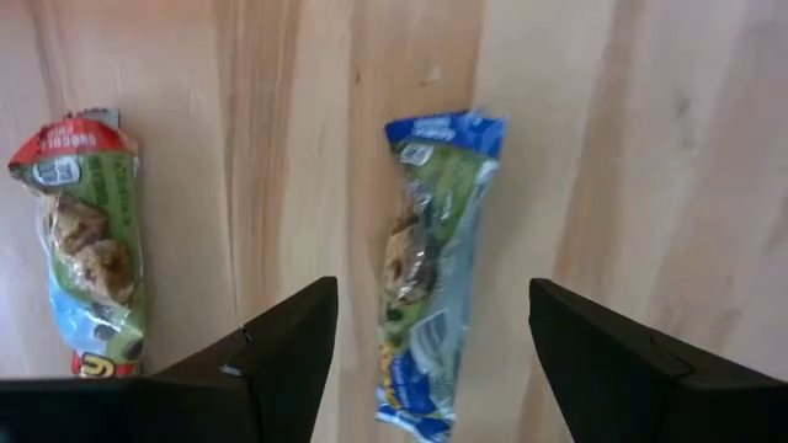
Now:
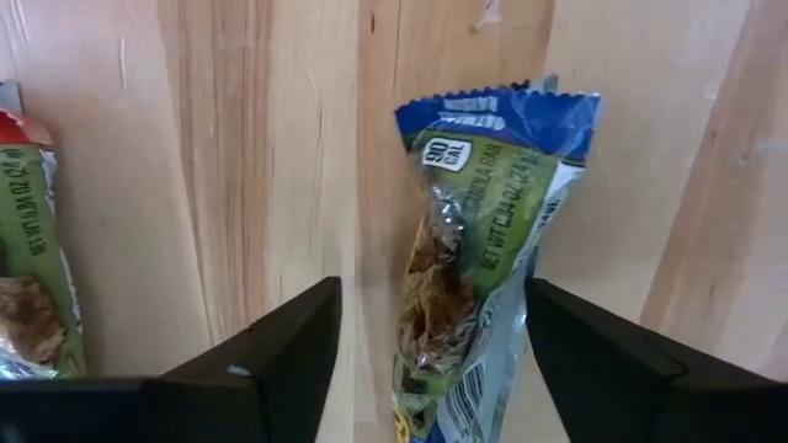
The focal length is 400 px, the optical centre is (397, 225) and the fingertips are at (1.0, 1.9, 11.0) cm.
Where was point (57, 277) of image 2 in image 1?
[135, 243]
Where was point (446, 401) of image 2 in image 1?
[417, 333]
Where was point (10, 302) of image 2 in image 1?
[108, 257]
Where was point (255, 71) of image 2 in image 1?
[279, 106]
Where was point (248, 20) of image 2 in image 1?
[277, 73]
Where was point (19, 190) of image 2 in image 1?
[120, 181]
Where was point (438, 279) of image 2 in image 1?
[410, 235]
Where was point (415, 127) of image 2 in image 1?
[398, 137]
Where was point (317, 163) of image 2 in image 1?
[318, 168]
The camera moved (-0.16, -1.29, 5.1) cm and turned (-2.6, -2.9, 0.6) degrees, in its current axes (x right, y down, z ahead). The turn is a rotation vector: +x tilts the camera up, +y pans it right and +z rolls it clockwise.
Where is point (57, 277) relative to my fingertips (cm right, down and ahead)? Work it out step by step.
Same point in image 1: (135, 243)
Lens distortion: small
With the camera's turn undone = (135, 243) rotated by (2.6, 2.9, -0.6) degrees = (163, 227)
Disparity in x = 163 − 57 = 106 px
Pixels from centre = 163 − 397 = -234 px
Depth = (focal length × move right − pixels from centre × move ahead) ÷ disparity = (400 × (-0.16) − (-234) × 5.1) ÷ 106 = (-64 − (-1193.4)) ÷ 106 = 1129.4 ÷ 106 = 10.7 cm
Right of the camera = (x − centre x) × depth ÷ focal length = (57 − 397) × 10.7 ÷ 400 = -9.1 cm
Down from the camera = (y − centre y) × depth ÷ focal length = (277 − 225) × 10.7 ÷ 400 = 1.4 cm
Offset = (right, down, depth) − fingertips = (-9.1, 1.4, 10.7) − (1.0, 1.9, 11.0) = (-10.1, -0.5, -0.3) cm
Between the fingers? no
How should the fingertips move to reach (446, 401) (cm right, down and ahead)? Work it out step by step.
Same point in image 1: (417, 333)
Lens distortion: small
With the camera's turn undone = (417, 333) rotated by (2.6, 2.9, -0.6) degrees = (438, 314)
Disparity in y = 314 − 401 = -87 px
Pixels from centre = 314 − 225 = 89 px
Depth = (focal length × move down − pixels from centre × move ahead) ÷ disparity = (400 × (-1.29) − 89 × 5.1) ÷ (-87) = (-516 − 453.9) ÷ (-87) = -969.9 ÷ (-87) = 11.1 cm
Right of the camera = (x − centre x) × depth ÷ focal length = (446 − 397) × 11.1 ÷ 400 = 1.4 cm
Down from the camera = (y − centre y) × depth ÷ focal length = (401 − 225) × 11.1 ÷ 400 = 4.9 cm
Offset = (right, down, depth) − fingertips = (1.4, 4.9, 11.1) − (1.0, 1.9, 11.0) = (0.4, 3.0, 0.1) cm
Between the fingers? no
